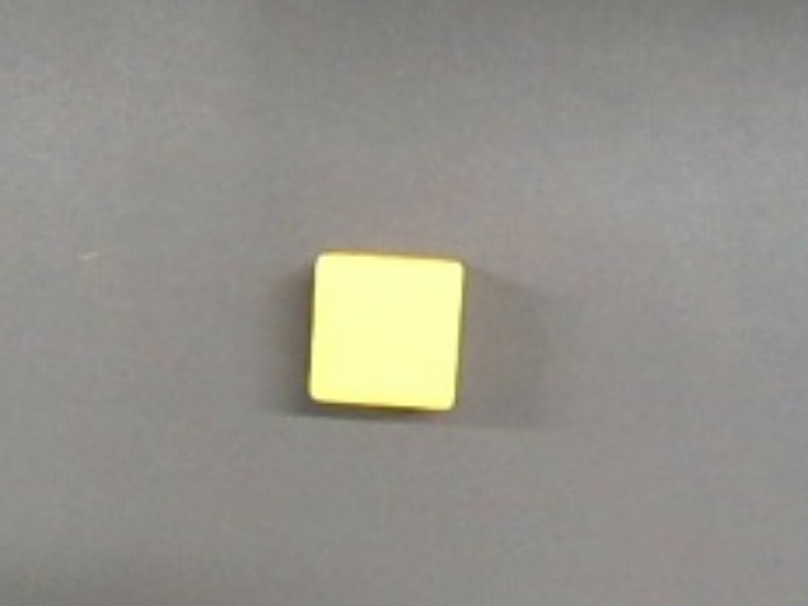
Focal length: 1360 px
Q: What's the distance to the yellow block from the camera position? Answer in a sentence.
A: Along the camera's viewing axis, the yellow block is 47.0 cm out.
Q: Tell me if the yellow block is wider than 2.5 cm.
A: Yes.
